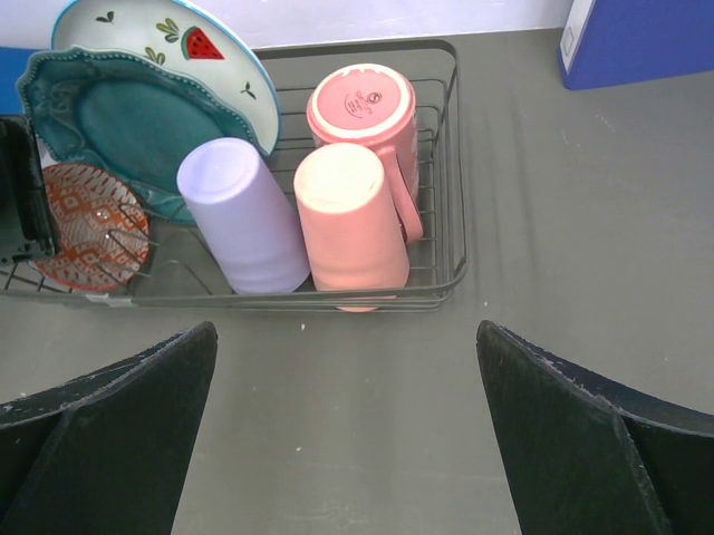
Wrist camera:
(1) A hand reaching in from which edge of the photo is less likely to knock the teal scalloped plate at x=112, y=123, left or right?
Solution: Right
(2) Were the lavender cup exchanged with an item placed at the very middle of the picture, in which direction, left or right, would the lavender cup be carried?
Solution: Right
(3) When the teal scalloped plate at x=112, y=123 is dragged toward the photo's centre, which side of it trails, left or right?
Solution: Left
